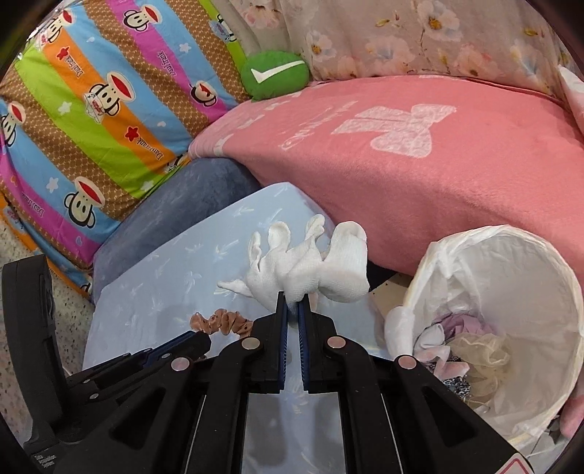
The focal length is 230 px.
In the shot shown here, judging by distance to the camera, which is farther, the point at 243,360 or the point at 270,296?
the point at 270,296

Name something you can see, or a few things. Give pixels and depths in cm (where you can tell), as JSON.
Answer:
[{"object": "pink blanket", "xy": [419, 175], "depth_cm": 26.9}, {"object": "striped monkey-print quilt", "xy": [91, 109]}, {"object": "green check-mark plush", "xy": [276, 74], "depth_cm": 89.1}]

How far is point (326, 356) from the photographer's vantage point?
0.076m

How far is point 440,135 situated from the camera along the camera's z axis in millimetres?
299

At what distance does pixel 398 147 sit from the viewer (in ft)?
1.016

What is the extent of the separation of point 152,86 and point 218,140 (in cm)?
44.6

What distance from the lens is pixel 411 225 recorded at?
322mm

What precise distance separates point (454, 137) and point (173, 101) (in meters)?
1.037

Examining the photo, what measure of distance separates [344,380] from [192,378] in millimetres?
51

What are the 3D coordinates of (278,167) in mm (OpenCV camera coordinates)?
(-35, -183, 514)

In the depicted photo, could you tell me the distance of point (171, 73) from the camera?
2.202 ft

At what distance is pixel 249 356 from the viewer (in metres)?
0.073

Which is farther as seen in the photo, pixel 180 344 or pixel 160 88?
pixel 160 88

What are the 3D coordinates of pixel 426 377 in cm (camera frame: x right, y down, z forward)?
(4.4, 4.4, 5.6)

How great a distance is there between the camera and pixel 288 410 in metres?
0.175

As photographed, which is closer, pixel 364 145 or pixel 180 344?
pixel 180 344

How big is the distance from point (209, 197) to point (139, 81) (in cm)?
65.1

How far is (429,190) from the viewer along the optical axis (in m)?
0.262
